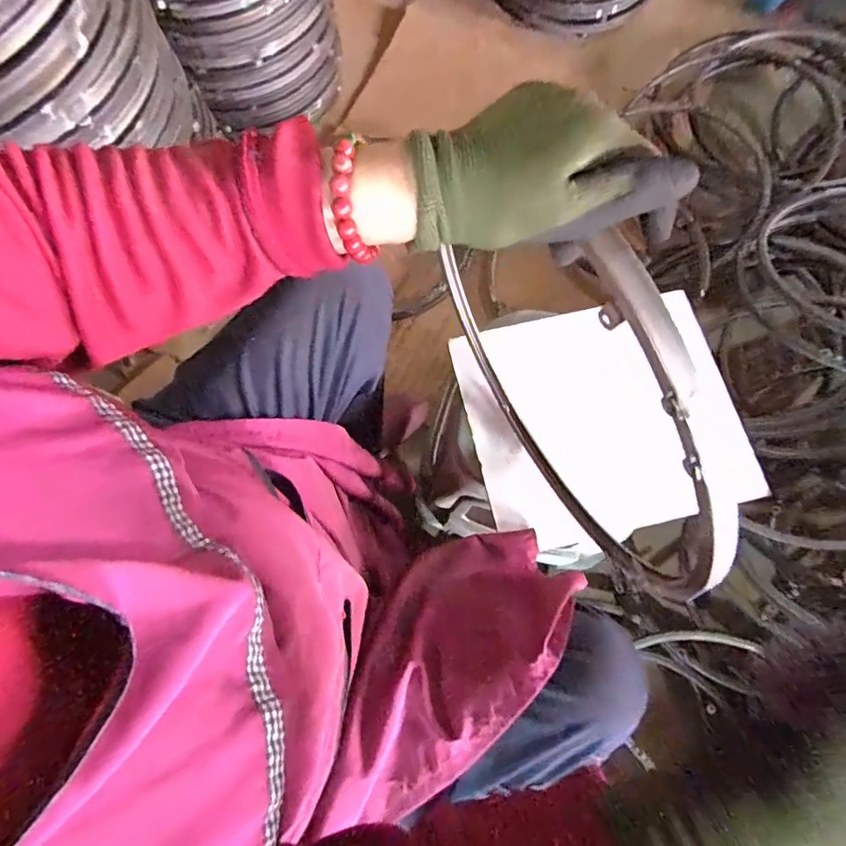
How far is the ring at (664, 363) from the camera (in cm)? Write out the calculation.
Edges: (443, 249), (718, 583)
True span ≈ 36.4 cm
Span in the image = sqrt((718 - 443)^2 + (583 - 249)^2) = 433 px
Focal length ≈ 500 px
Depth = focal length * true span / span in the image = 500 * 36.4 / 433 = 42.0 cm
